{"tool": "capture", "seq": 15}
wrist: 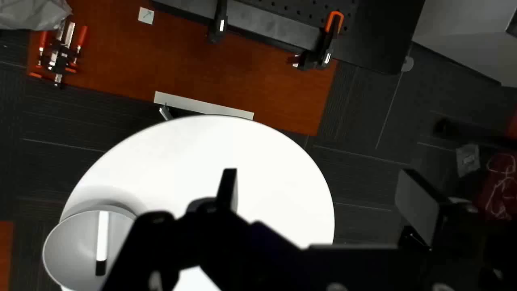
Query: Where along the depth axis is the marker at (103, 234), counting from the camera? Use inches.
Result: 23.1 inches.
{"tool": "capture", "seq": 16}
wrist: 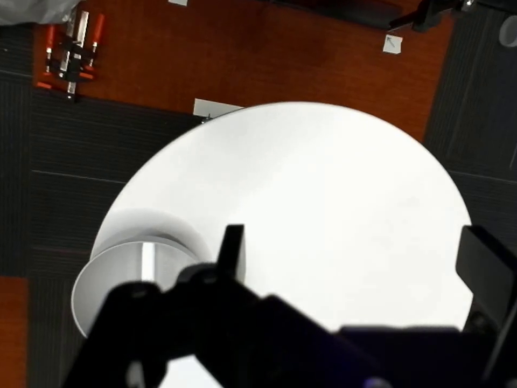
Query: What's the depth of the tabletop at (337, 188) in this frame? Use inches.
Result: 22.3 inches.
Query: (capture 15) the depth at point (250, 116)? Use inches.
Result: 53.3 inches.
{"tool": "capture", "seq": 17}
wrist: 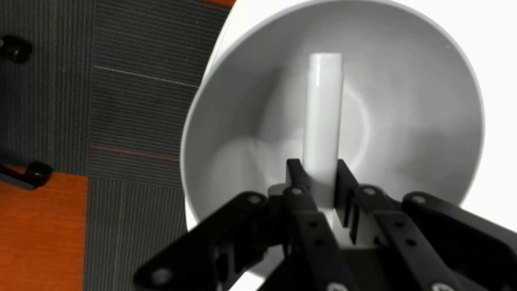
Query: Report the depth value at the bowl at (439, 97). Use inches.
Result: 7.1 inches.
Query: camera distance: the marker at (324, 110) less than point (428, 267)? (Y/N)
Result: N.
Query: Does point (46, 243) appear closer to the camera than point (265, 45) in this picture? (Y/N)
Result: N.
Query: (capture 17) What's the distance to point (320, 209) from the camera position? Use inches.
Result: 6.0 inches.
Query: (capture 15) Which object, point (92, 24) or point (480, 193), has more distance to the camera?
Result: Point (480, 193).
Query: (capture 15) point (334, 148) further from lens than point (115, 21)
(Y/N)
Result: Y.
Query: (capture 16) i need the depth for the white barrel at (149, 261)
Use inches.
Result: 22.0 inches.
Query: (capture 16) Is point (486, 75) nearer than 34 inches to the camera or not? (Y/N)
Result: N.
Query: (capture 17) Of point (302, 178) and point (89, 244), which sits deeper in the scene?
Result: Point (89, 244).
